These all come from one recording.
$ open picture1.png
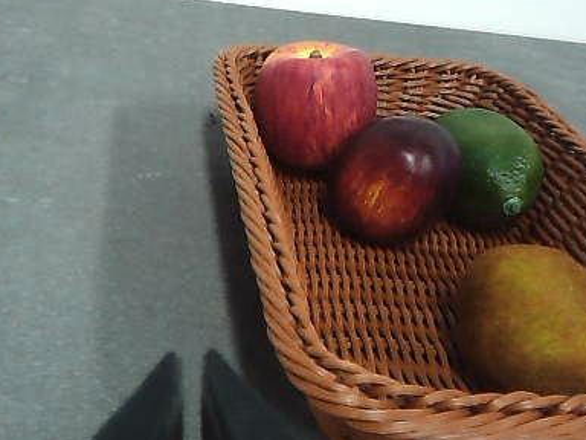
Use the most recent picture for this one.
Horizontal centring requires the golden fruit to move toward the left.
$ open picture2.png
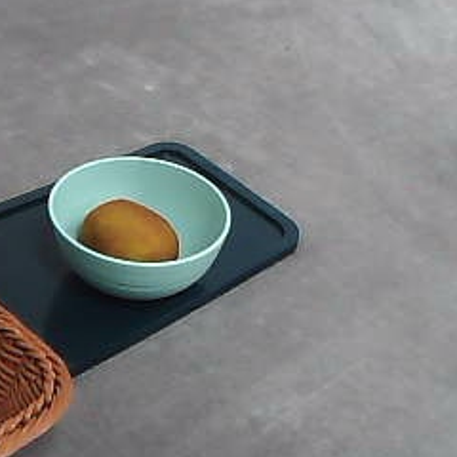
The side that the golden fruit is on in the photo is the left.
